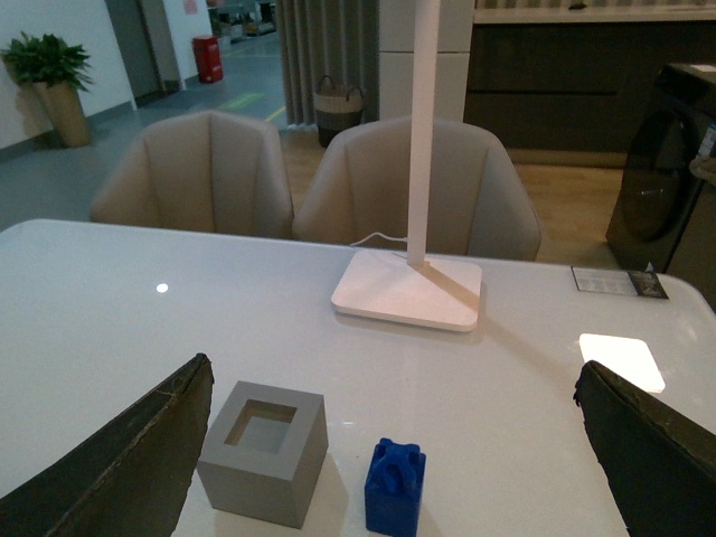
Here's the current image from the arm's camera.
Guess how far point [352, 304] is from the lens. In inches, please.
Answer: about 25.7 inches
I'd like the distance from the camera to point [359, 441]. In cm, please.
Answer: about 47.6 centimeters
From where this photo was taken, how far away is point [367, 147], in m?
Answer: about 0.898 meters
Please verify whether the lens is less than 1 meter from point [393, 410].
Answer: yes
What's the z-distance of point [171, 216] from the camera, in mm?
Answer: about 1040 millimeters
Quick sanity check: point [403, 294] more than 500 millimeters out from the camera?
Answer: yes
